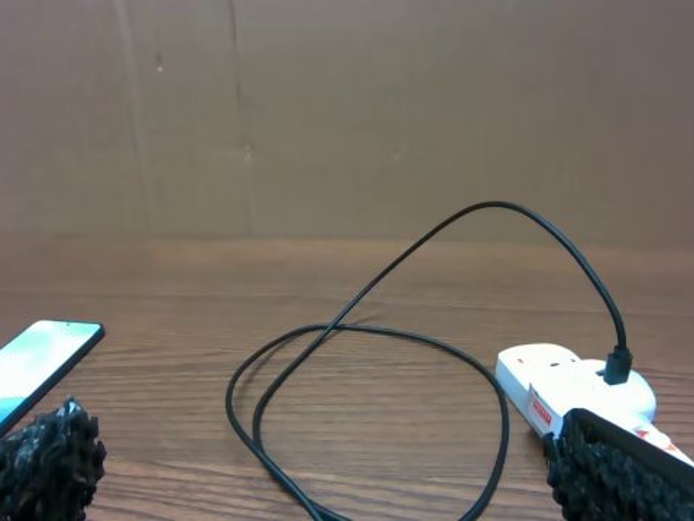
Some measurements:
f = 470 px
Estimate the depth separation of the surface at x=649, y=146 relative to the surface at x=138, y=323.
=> Roughly 10.3 cm.
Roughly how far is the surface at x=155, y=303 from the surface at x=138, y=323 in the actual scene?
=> Approximately 3.8 cm.
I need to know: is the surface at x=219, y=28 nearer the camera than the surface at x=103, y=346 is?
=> no
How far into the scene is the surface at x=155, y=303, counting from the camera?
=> Estimated at 49.0 cm.
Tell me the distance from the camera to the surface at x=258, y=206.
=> 62.8 cm.
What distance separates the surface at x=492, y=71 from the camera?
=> Its depth is about 53.8 cm.
